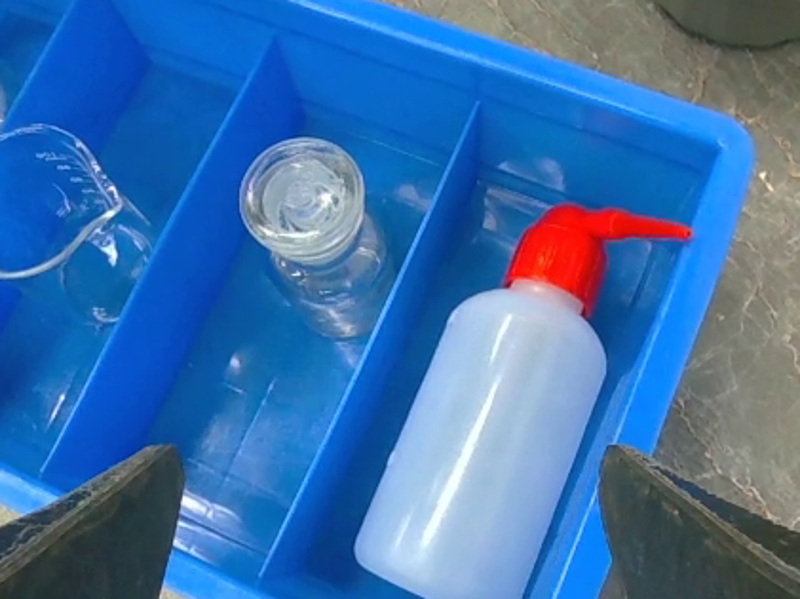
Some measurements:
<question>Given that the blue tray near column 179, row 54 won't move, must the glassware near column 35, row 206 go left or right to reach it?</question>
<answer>Right.</answer>
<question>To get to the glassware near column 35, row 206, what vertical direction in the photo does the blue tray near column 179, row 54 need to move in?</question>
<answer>Down.</answer>
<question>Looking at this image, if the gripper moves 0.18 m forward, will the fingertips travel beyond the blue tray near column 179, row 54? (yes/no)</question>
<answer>No.</answer>
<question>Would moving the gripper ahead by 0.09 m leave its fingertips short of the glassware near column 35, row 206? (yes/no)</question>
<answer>Yes.</answer>
